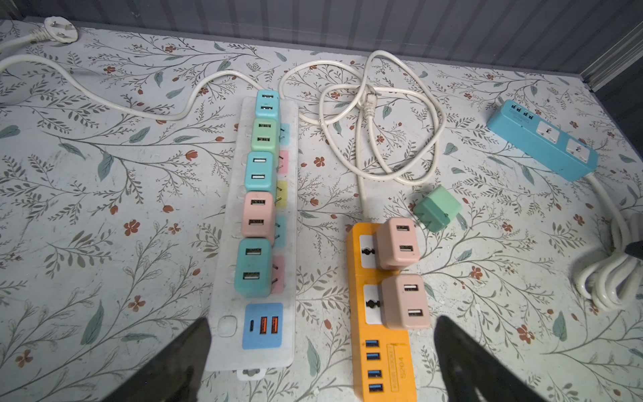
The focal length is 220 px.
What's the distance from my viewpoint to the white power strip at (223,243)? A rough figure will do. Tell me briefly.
The camera is 23 centimeters from the white power strip at (223,243).
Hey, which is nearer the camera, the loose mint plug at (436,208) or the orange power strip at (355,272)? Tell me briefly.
That's the orange power strip.
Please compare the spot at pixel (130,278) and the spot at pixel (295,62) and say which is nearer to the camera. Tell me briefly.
Pretty sure it's the spot at pixel (130,278).
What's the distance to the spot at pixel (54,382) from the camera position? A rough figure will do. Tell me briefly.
19 centimeters, roughly.
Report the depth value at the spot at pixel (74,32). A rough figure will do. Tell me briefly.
The depth is 35 centimeters.
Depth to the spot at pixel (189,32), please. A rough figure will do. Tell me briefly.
Roughly 43 centimeters.
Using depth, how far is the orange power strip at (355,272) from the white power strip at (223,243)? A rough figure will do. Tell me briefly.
Estimated: 14 centimeters.
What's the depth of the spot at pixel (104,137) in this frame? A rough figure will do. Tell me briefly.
29 centimeters.
